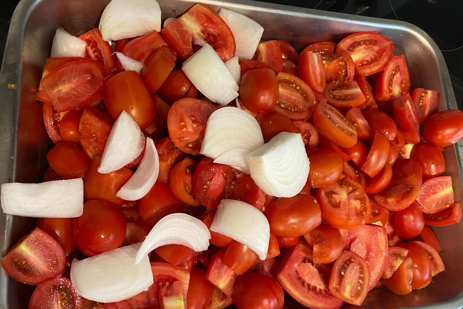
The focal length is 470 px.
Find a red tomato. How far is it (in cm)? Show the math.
Location: (201, 30)
Opposite edges: (163, 29), (233, 36)
Apparent size = √((233 − 163)² + (36 − 29)²) = 70 px
Physical size ≈ 6.1 cm
Depth = focal length × physical size ÷ apparent size = 470 × 6.1 ÷ 70 = 41.0 cm
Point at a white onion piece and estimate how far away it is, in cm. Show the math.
Location: (111, 275)
Opposite edges: (71, 280), (150, 269)
Apparent size = √((150 − 71)² + (280 − 269)²) = 80 px
Physical size ≈ 5.7 cm
Depth = focal length × physical size ÷ apparent size = 470 × 5.7 ÷ 80 = 33.5 cm
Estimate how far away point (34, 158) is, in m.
0.37
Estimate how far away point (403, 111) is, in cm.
42.6
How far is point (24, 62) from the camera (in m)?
0.37
